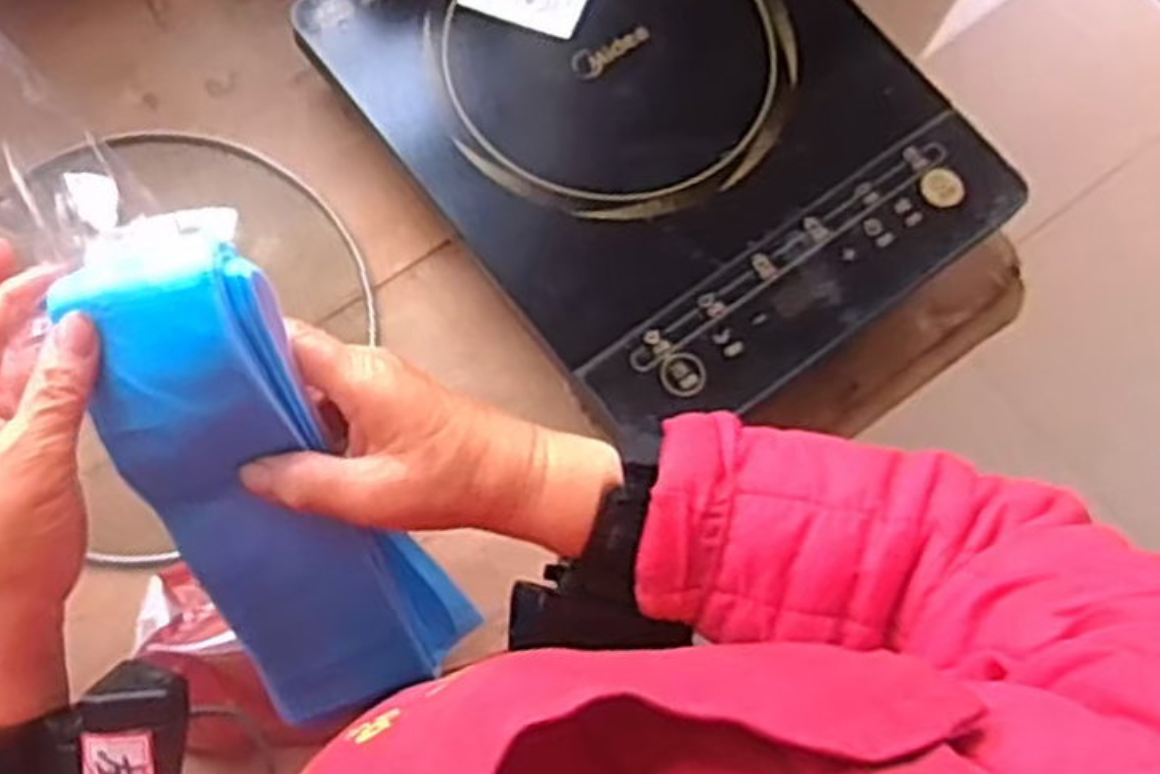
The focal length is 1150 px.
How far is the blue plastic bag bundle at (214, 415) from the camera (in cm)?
44.7
